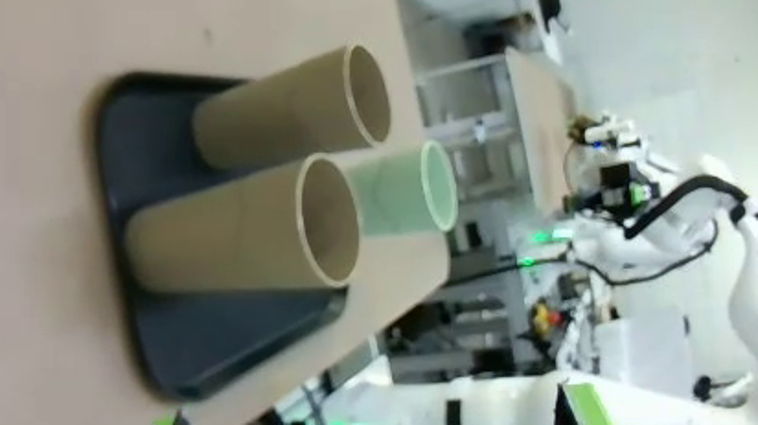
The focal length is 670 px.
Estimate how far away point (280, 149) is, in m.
0.551
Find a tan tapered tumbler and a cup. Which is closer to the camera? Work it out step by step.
Tan tapered tumbler: pixel (322, 105), depth ~ 51.0 cm
Cup: pixel (405, 188), depth ~ 61.7 cm
Depths: 51.0 < 61.7
Answer: tan tapered tumbler
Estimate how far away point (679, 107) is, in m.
4.542
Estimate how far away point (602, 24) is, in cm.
476.1
